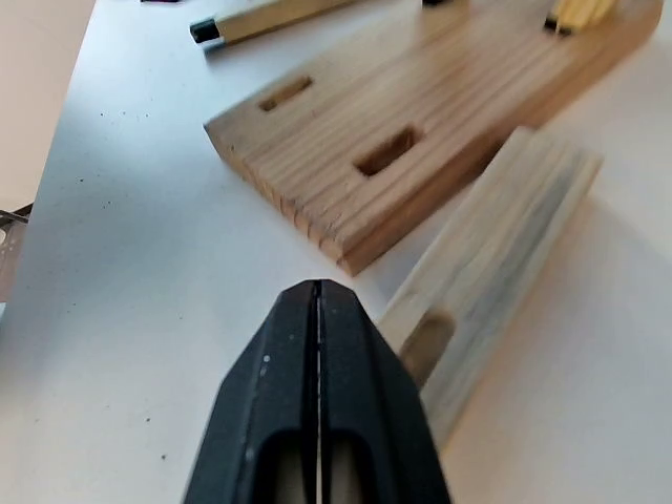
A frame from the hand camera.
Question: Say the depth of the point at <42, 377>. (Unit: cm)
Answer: Estimated at 15cm.

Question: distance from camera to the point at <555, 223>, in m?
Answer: I'd estimate 0.12m.

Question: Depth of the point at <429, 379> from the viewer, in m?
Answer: Roughly 0.10m from the viewpoint.

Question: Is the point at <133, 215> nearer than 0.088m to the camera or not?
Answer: no

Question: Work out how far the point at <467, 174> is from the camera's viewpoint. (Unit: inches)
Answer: It's about 6in away.

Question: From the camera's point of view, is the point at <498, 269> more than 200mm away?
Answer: no

